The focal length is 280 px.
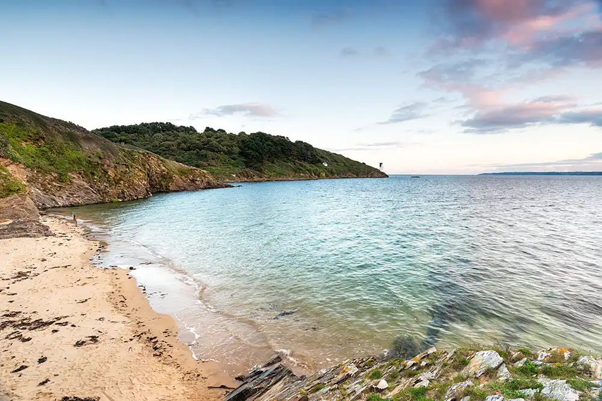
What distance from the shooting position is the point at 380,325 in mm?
14562

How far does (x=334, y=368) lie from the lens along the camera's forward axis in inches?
368

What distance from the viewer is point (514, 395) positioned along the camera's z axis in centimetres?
566

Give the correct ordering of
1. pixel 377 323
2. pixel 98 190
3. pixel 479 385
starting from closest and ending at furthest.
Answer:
pixel 479 385 < pixel 377 323 < pixel 98 190

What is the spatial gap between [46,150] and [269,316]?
72460 millimetres

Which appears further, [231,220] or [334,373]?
[231,220]

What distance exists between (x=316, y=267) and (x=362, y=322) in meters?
8.74

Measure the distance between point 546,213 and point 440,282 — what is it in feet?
163

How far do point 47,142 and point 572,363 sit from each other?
3399 inches

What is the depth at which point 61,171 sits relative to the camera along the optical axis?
6059 centimetres

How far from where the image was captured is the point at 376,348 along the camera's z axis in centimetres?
1266

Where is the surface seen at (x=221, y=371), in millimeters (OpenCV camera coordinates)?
(-3137, 6776, 11047)

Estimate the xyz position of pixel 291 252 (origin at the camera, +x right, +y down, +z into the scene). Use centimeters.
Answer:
(-94, 519, 2795)

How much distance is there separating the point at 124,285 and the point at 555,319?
85.0 feet

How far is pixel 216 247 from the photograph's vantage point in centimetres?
2977

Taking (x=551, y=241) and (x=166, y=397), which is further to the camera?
(x=551, y=241)

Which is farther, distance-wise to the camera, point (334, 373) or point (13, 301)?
point (13, 301)

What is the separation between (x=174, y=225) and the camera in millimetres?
41562

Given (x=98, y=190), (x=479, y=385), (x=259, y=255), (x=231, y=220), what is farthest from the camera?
(x=98, y=190)

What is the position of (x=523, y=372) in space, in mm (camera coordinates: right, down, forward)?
(5309, 4109, 6652)

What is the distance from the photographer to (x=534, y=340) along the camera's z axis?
13.2 meters

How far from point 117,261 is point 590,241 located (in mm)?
49087

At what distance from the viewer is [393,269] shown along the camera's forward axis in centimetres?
2283
